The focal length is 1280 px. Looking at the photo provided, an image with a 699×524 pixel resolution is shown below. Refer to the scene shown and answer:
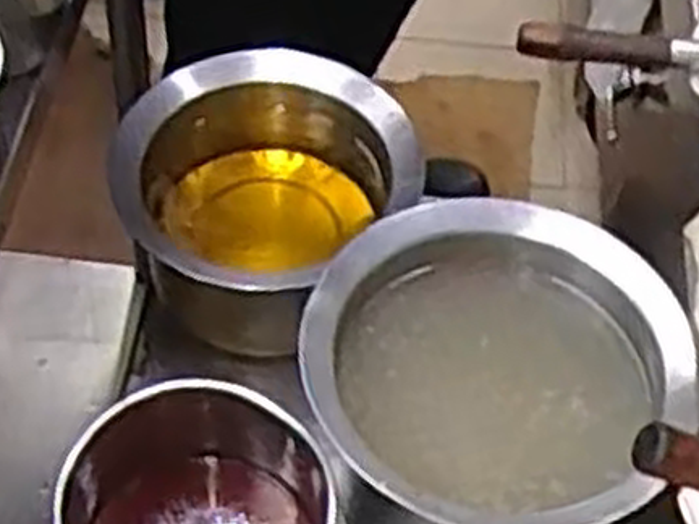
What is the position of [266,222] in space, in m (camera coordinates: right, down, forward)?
(-0.078, -0.037, 1.196)

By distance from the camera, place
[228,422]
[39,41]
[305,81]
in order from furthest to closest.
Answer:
[305,81], [228,422], [39,41]

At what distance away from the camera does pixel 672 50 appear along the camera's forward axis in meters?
1.00

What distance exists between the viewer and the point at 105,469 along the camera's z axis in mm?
1074

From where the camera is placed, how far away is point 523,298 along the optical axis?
1021 mm

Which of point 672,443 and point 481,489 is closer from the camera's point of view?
point 672,443

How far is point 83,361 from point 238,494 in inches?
20.91

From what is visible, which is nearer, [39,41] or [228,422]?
[39,41]

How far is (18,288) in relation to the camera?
1.58 metres

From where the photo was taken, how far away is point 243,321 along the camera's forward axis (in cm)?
114.0

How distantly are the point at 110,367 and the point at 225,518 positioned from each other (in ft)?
1.74

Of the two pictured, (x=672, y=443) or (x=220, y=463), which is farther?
(x=220, y=463)

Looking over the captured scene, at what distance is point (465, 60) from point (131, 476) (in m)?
1.28

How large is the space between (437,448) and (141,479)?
258 mm

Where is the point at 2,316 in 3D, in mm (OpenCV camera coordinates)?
(-423, 66, 1531)

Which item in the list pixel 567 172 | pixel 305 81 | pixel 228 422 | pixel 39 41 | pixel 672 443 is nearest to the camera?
pixel 672 443

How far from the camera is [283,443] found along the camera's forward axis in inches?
40.92

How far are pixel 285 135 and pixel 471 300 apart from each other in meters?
0.27

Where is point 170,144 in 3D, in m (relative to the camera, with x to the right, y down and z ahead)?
(-0.167, -0.110, 1.185)

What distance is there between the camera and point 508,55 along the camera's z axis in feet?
7.06

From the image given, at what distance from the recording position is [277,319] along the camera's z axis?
1.13 m

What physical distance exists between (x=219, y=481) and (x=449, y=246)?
0.27m

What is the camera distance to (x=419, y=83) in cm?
211.2
